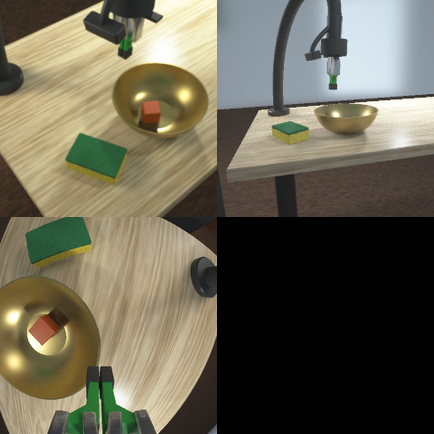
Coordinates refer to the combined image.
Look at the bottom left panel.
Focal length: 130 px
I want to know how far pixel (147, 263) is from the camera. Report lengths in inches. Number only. 7.9
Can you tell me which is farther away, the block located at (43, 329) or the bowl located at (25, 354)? bowl
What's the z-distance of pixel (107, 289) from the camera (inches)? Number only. 7.9
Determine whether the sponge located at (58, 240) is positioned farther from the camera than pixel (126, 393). No
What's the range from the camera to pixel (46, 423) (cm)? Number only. 24.9
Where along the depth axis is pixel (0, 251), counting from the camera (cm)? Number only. 15.5
